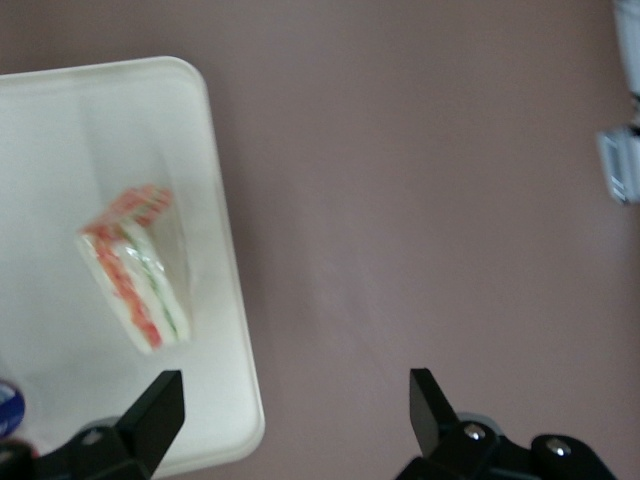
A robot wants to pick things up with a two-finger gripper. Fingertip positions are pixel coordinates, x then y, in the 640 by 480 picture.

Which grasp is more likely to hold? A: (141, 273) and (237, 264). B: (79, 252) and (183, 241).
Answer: B

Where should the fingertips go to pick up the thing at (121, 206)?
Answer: [[90, 276], [188, 263]]

